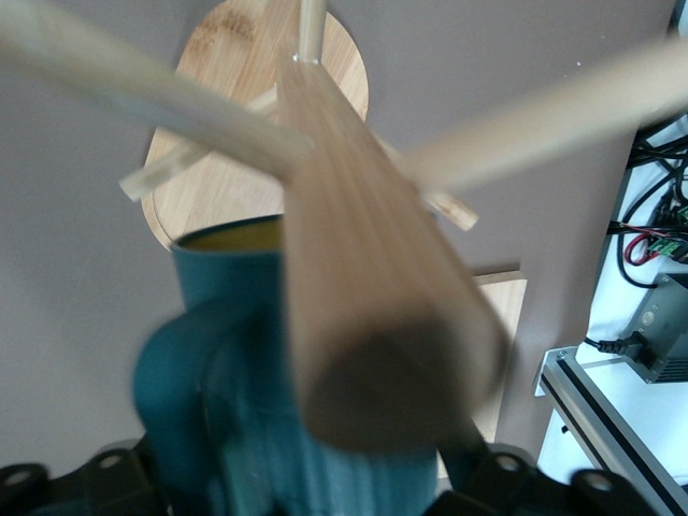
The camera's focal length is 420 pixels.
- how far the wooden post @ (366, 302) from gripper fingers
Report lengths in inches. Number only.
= 4.7
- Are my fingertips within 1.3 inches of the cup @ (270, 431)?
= no
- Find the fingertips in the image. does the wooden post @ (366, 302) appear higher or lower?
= higher
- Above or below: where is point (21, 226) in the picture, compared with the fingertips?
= above
